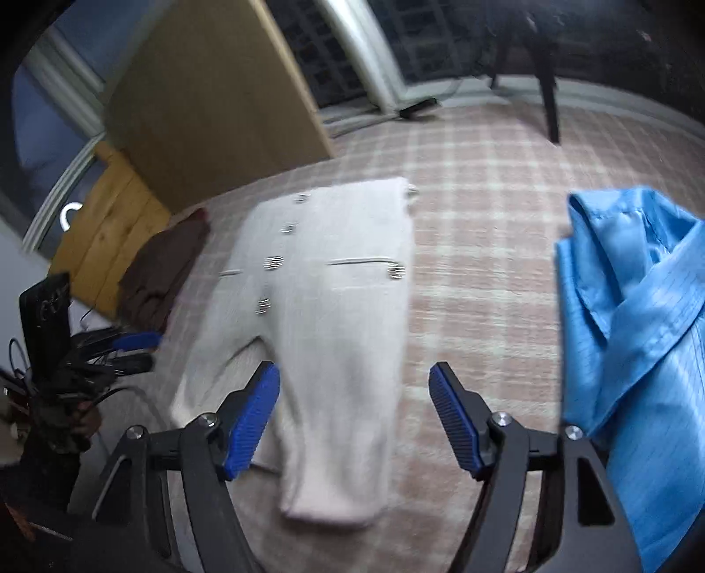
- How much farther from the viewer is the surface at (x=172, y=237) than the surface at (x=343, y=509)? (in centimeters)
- 24.6 centimetres
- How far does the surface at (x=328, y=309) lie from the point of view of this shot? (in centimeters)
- 22.2 centimetres
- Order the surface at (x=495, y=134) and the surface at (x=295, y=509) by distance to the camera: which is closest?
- the surface at (x=295, y=509)
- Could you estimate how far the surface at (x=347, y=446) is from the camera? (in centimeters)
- 17.2 centimetres
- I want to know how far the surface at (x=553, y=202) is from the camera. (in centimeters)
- 18.2 centimetres
